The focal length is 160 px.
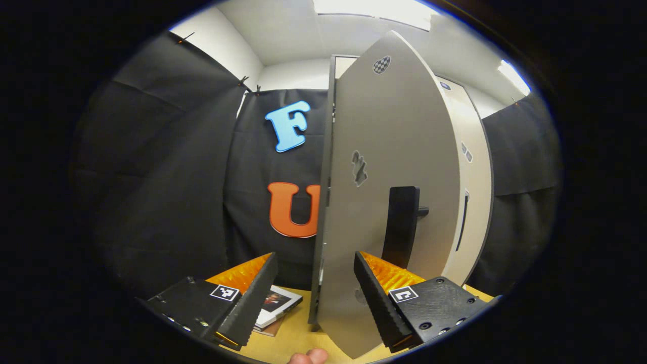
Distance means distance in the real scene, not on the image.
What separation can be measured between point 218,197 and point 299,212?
413 mm

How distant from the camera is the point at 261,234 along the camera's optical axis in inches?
27.95

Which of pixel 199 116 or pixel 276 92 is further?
pixel 276 92

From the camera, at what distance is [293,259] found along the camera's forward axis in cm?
71.7

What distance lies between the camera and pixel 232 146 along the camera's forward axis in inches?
29.50

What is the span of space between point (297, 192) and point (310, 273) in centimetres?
48.8

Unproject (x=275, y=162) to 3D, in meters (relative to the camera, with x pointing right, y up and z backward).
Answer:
(-0.241, 0.133, -0.808)

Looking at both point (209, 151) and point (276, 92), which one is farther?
point (276, 92)

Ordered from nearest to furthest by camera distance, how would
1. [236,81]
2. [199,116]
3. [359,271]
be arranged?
[359,271] < [199,116] < [236,81]

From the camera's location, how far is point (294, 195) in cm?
78.5

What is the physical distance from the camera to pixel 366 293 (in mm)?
93

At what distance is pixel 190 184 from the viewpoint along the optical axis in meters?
0.517

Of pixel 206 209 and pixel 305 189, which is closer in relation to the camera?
pixel 206 209

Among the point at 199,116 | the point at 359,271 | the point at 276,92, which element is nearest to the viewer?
the point at 359,271

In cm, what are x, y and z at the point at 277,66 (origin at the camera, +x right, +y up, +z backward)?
(-47.9, 144.3, -125.3)

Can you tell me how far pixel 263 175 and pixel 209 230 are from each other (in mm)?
419

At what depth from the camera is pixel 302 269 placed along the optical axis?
0.716 meters

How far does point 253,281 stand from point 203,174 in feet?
2.321

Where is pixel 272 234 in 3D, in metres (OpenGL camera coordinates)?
(-0.239, -0.276, -0.721)

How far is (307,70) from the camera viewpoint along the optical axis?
3.978 feet

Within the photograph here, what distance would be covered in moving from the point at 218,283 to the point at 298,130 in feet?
2.944

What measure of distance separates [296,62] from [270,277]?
1.962 meters

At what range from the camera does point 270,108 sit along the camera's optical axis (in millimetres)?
874
